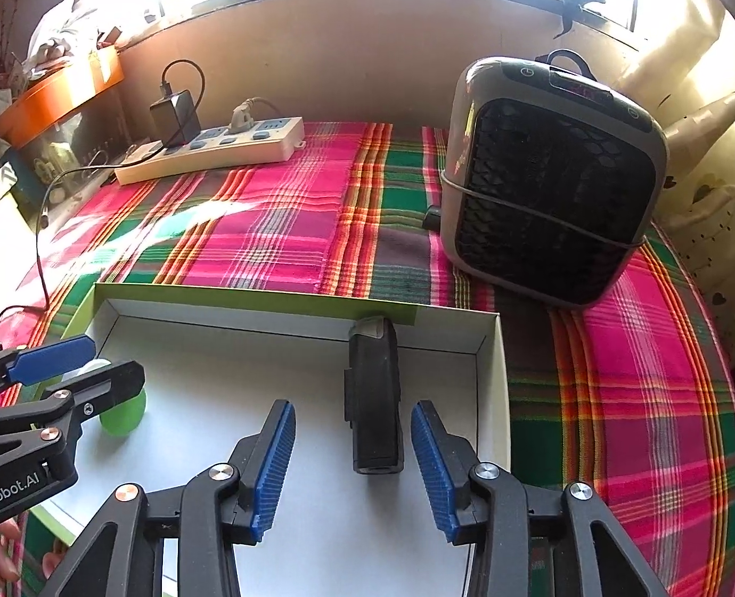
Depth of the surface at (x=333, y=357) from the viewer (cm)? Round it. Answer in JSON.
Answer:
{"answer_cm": 16}
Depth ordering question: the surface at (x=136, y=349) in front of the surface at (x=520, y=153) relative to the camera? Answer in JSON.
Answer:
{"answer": false}
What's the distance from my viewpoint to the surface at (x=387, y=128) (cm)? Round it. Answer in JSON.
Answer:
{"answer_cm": 36}
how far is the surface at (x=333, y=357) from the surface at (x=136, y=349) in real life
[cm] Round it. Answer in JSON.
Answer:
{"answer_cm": 13}
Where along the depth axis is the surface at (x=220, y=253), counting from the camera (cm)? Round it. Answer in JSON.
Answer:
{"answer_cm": 22}
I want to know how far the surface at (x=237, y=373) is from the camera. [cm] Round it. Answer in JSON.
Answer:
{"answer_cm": 16}
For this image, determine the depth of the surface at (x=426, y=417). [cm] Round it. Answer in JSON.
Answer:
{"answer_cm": 10}
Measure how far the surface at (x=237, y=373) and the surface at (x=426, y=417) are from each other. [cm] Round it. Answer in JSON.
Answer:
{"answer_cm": 10}
